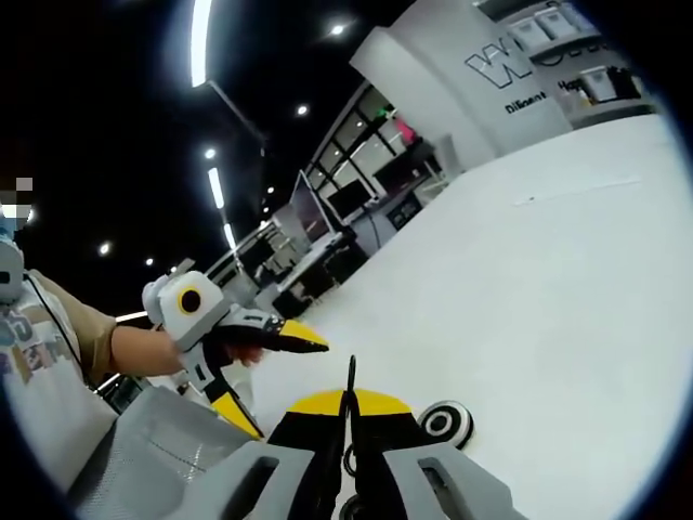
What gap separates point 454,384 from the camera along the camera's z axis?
168 mm

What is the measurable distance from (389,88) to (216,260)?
14.520 ft

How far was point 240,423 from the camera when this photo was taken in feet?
0.421

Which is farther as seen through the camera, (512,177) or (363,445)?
(512,177)

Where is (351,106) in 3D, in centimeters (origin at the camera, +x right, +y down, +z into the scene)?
(3.0, -251.3, 275.0)

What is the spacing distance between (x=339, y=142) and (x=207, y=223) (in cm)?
269.1

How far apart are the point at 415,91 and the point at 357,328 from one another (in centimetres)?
217.5

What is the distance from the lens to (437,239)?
47.3cm

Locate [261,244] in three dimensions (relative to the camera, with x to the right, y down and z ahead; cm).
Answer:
(-136.1, -47.5, 334.9)

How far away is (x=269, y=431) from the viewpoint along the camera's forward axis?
0.842 ft

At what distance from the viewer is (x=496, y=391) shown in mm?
132

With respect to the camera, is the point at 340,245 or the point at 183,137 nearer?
the point at 340,245

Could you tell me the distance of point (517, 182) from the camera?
0.423m

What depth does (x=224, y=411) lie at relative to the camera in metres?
0.135

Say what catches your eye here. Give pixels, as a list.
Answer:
- ring (350, 374)

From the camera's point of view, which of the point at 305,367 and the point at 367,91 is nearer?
the point at 305,367

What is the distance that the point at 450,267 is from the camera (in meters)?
0.341

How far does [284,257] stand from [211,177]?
2159 millimetres
